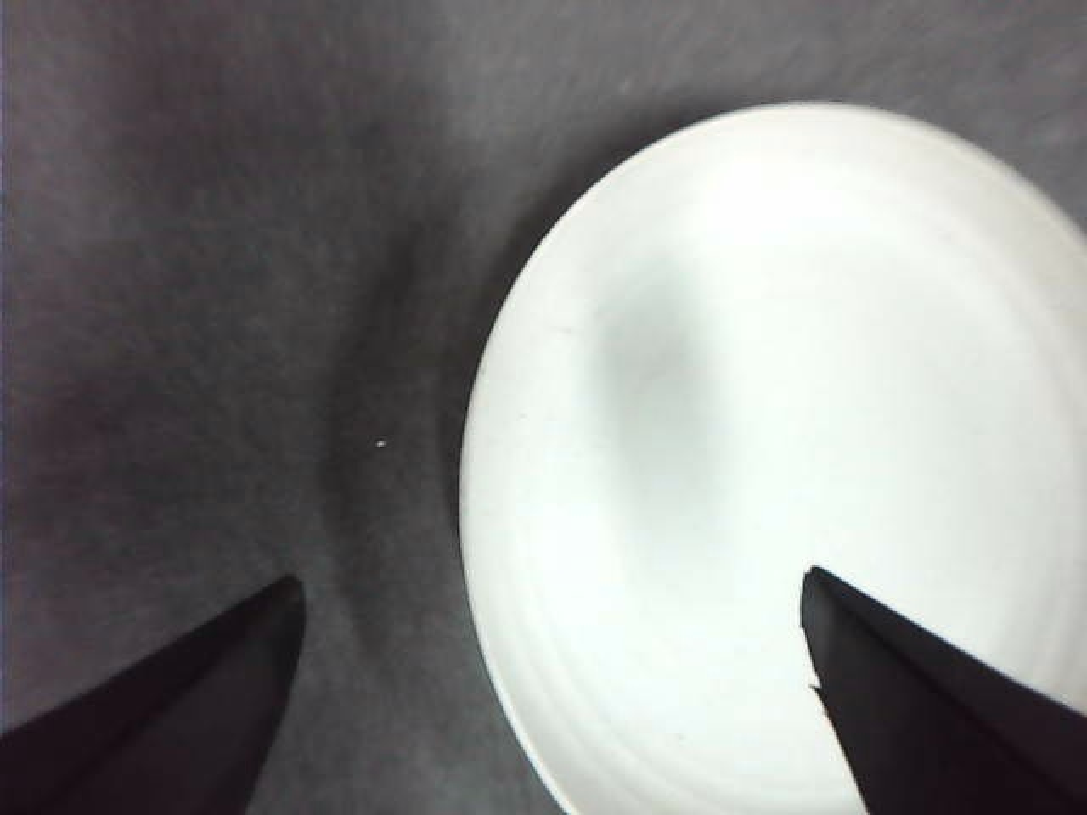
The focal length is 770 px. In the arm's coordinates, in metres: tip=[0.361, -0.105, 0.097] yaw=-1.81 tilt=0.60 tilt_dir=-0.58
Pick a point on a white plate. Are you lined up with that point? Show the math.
White plate: pixel (800, 444)
Going straight down, the gripper lands at: (507, 585)
Error right in the picture ~ 0.086 m
Error up in the picture ~ 0.037 m
Picture right, in the arm's axes = (cos(yaw), sin(yaw)) = (cos(-1.81), sin(-1.81)) = (-0.237, -0.972)
Picture up, in the arm's axes = (-sin(yaw), cos(yaw)) = (0.972, -0.237)
Move = error right * picture right + error up * picture up = 0.086 * (-0.237, -0.972) + 0.037 * (0.972, -0.237) = (0.016, -0.092) m
New position = tip + move = (0.361, -0.105) + (0.016, -0.092) = (0.377, -0.197) m
Length of the move = sqrt(0.016**2 + (-0.092)**2) = 0.093 m
Lined up (within 0.02 m)? 0.093 >= 0.02, so no
